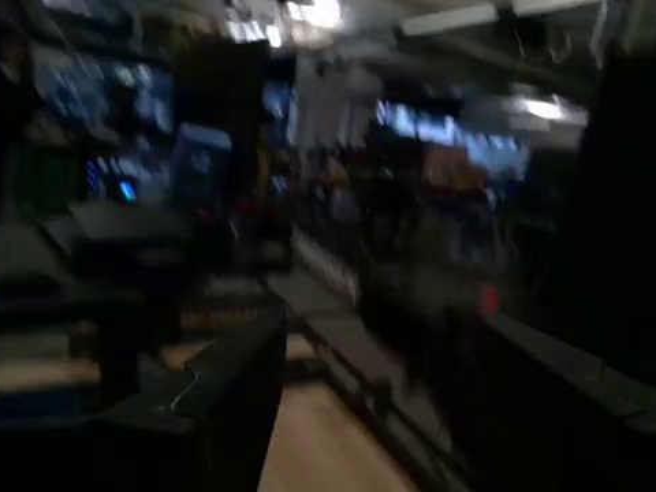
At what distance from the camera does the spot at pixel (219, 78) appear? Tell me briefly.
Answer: Relative to the camera, the spot at pixel (219, 78) sits at a depth of 43.6 in.
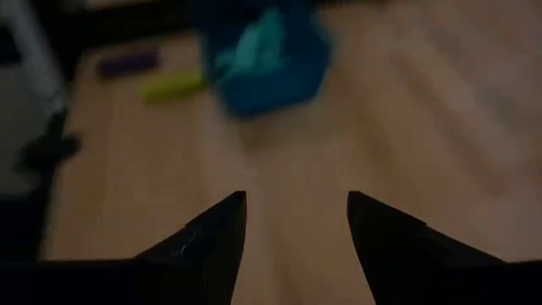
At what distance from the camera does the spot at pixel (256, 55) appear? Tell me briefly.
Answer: Relative to the camera, the spot at pixel (256, 55) sits at a depth of 13.5 in.
